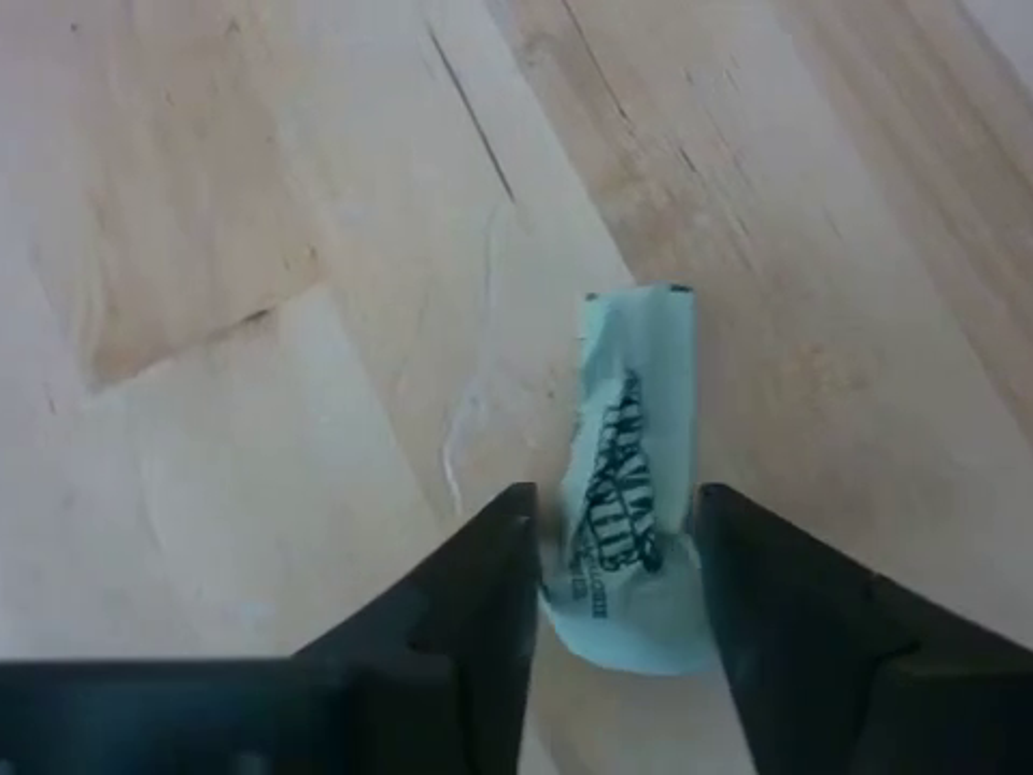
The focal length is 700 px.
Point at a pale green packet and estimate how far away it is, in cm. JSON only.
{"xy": [620, 590], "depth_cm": 10.0}
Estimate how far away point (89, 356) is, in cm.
11.3
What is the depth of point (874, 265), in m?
0.11
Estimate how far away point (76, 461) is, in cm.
11.1
